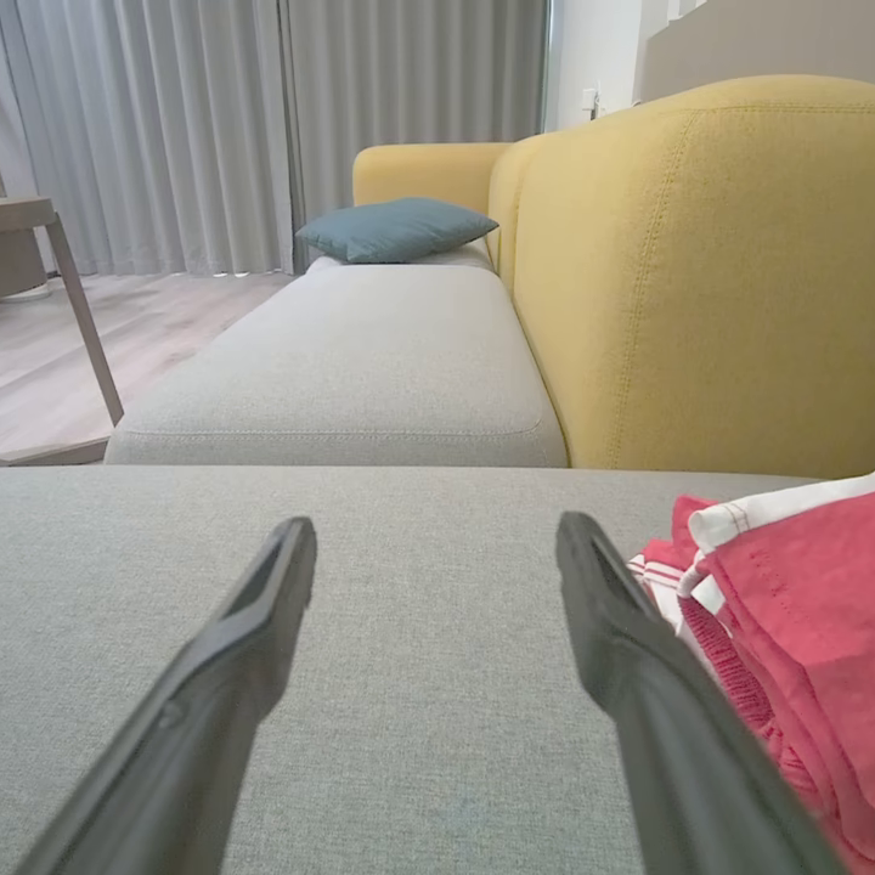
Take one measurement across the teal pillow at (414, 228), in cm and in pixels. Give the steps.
Physical size ≈ 52.0 cm
Edges: (312, 246), (483, 216)
Apparent size = √((483 − 312)² + (246 − 216)²) = 174 px
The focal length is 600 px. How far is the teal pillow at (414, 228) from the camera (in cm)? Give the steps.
Distance = focal length × physical size ÷ apparent size = 600 × 52.0 ÷ 174 = 179.3 cm
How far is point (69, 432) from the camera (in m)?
1.552
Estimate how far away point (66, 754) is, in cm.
25.9
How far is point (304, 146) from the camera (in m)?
3.418
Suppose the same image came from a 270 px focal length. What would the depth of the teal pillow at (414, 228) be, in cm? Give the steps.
Distance = focal length × physical size ÷ apparent size = 270 × 52.0 ÷ 174 = 80.7 cm
